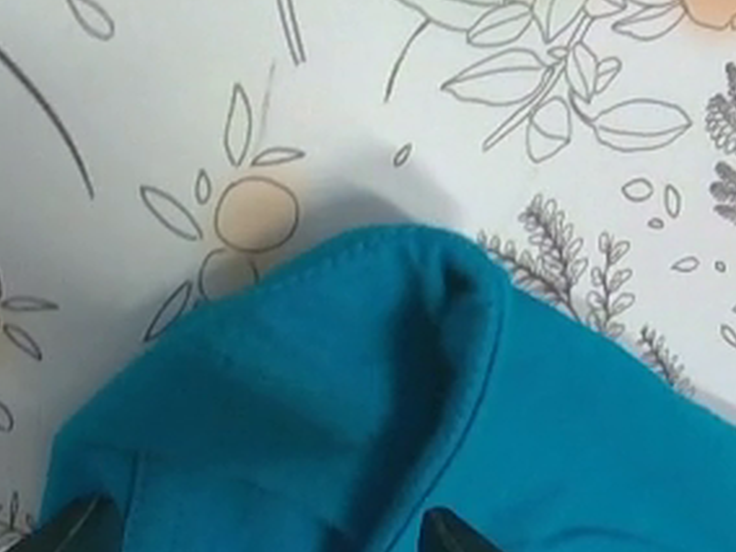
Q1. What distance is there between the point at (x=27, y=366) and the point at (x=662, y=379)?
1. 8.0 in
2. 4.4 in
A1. 2

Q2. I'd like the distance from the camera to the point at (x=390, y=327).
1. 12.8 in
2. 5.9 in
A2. 2

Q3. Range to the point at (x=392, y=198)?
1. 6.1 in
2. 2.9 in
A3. 1

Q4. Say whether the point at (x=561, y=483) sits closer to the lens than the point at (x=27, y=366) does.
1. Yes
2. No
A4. 2

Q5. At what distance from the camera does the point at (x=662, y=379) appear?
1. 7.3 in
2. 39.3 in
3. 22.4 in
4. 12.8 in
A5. 1

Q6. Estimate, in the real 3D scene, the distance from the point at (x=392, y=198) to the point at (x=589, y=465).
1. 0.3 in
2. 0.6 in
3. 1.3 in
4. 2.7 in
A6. 4

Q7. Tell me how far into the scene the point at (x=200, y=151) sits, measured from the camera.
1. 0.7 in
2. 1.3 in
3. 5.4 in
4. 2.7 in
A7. 3

